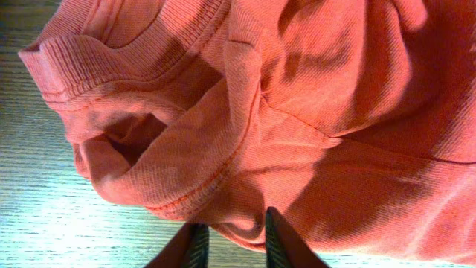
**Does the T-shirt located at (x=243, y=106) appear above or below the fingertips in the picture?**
above

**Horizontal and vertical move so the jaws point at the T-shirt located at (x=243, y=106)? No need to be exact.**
0.00 m to the right, 0.04 m up

